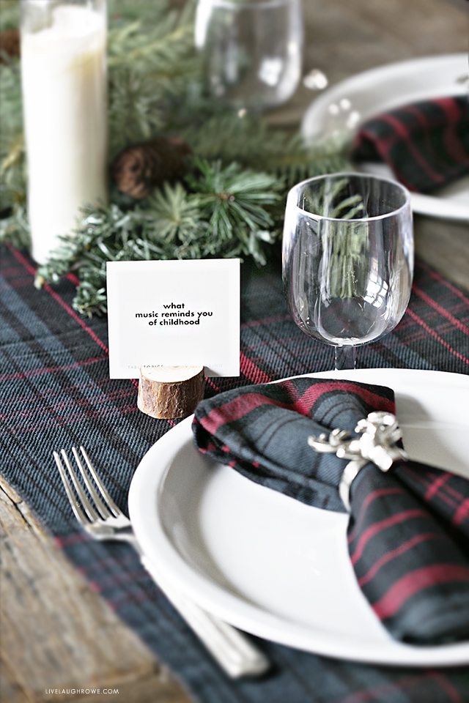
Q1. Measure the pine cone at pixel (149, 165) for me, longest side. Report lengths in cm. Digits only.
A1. 6.4

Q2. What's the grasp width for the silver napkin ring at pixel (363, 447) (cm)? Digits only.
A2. 3.6

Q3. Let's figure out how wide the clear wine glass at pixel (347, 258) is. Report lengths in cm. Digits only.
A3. 7.6

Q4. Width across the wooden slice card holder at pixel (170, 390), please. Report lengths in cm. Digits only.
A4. 4.2

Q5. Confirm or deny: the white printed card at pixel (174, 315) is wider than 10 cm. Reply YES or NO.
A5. NO

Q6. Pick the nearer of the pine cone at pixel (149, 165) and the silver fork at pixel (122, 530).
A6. silver fork

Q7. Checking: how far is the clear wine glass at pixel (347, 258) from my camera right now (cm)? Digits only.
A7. 66.6

